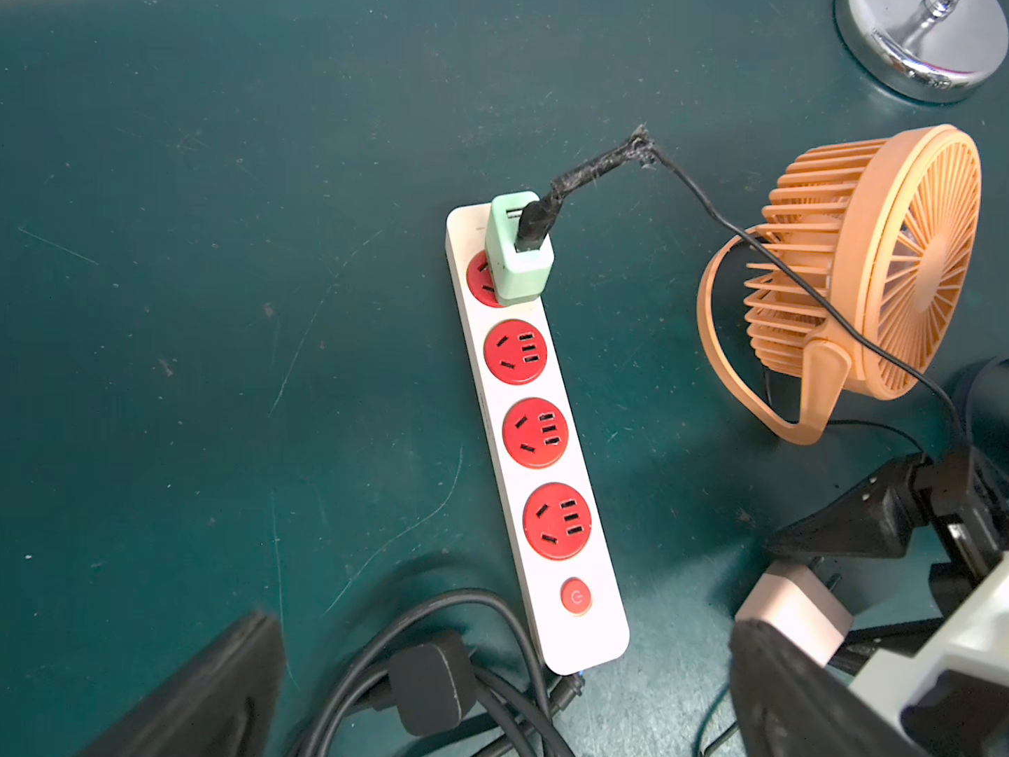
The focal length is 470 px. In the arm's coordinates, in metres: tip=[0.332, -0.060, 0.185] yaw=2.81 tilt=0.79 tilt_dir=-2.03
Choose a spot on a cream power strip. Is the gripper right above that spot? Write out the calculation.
Cream power strip: at (567, 578)
Spot straight below the gripper: (471, 582)
Error right in the image ≈ 0.048 m
Error up in the image ≈ 0.002 m
Image right, in the arm's axes = (cos(yaw), sin(yaw)) = (cos(2.81), sin(2.81)) = (-0.946, 0.326)
Image up, in the arm's axes = (-sin(yaw), cos(yaw)) = (-0.326, -0.946)
Move = error right × image right + error up × image up = 0.048 × (-0.946, 0.326) + 0.002 × (-0.326, -0.946) = (-0.046, 0.014) m
Goal = tip + move = (0.332, -0.060) + (-0.046, 0.014) = (0.286, -0.046) m
Distance to move = √((-0.046)² + 0.014²) = 0.048 m
Lined up (within 0.02 m)? 0.048 ≥ 0.02, so no
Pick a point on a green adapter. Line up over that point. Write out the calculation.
Green adapter: at (520, 269)
Spot straight below the gripper: (471, 582)
Error right in the image ≈ 0.019 m
Error up in the image ≈ 0.138 m
Image right, in the arm's axes = (cos(yaw), sin(yaw)) = (cos(2.81), sin(2.81)) = (-0.946, 0.326)
Image up, in the arm's axes = (-sin(yaw), cos(yaw)) = (-0.326, -0.946)
Move = error right × image right + error up × image up = 0.019 × (-0.946, 0.326) + 0.138 × (-0.326, -0.946) = (-0.063, -0.124) m
Goal = tip + move = (0.332, -0.060) + (-0.063, -0.124) = (0.269, -0.184) m
Distance to move = √((-0.063)² + (-0.124)²) = 0.139 m
Lined up to begin with (within 0.02 m)? 0.139 ≥ 0.02, so no
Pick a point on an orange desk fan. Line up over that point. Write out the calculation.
Orange desk fan: at (870, 213)
Spot straight below the gripper: (471, 582)
Error right in the image ≈ 0.171 m
Error up in the image ≈ 0.149 m
Image right, in the arm's axes = (cos(yaw), sin(yaw)) = (cos(2.81), sin(2.81)) = (-0.946, 0.326)
Image up, in the arm's axes = (-sin(yaw), cos(yaw)) = (-0.326, -0.946)
Move = error right × image right + error up × image up = 0.171 × (-0.946, 0.326) + 0.149 × (-0.326, -0.946) = (-0.210, -0.085) m
Goal = tip + move = (0.332, -0.060) + (-0.210, -0.085) = (0.122, -0.145) m
Distance to move = √((-0.210)² + (-0.085)²) = 0.227 m
Lined up to begin with (within 0.02 m)? 0.227 ≥ 0.02, so no
